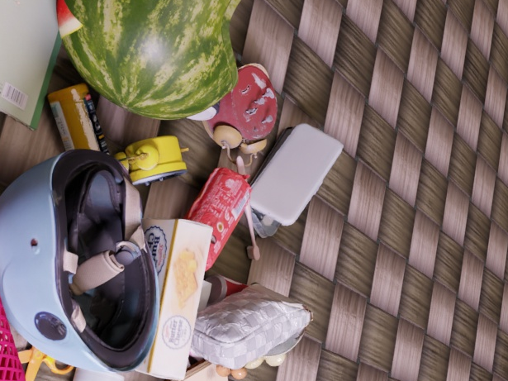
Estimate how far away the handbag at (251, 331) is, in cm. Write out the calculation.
Edges: (195, 324), (309, 324)
True size: about 16.5 cm
Size in the image = 309 - 195 = 114 px
Focal length: about 760 px
Depth = focal length * true size / size in the image = 760 * 16.5 / 114 = 110.0 cm
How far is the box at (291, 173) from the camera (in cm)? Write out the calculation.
Edges: (320, 130), (255, 234)
True size: about 20.4 cm
Size in the image = sqrt((320 - 255)^2 + (234 - 130)^2) = 123 px
Depth = focal length * true size / size in the image = 760 * 20.4 / 123 = 126.0 cm
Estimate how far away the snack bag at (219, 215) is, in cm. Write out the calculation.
Edges: (251, 189), (205, 270)
True size: about 13.9 cm
Size in the image = sqrt((251 - 205)^2 + (270 - 189)^2) = 93 px
Depth = focal length * true size / size in the image = 760 * 13.9 / 93 = 113.6 cm
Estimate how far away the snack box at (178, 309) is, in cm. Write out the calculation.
Edges: (179, 219), (169, 380)
True size: about 21.6 cm
Size in the image = sqrt((179 - 169)^2 + (380 - 219)^2) = 161 px
Depth = focal length * true size / size in the image = 760 * 21.6 / 161 = 102.0 cm
